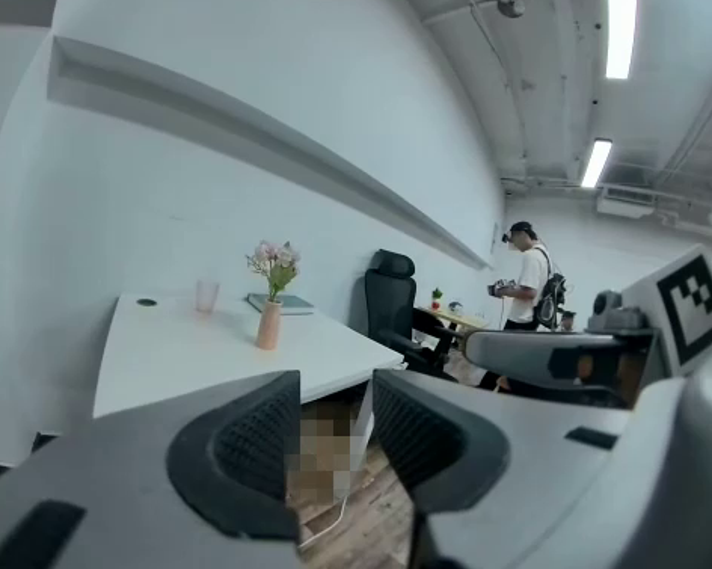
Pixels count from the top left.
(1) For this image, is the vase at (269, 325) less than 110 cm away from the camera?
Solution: Yes.
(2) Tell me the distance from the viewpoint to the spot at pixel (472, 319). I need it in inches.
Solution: It's about 90.5 in away.
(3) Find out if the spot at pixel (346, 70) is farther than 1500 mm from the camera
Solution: No.
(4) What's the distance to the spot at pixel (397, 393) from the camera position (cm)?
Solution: Its depth is about 9.7 cm.
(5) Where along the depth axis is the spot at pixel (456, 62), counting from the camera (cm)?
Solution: The spot at pixel (456, 62) sits about 159.9 cm away.
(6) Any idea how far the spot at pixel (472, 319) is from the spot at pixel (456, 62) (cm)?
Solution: roughly 267.8 cm
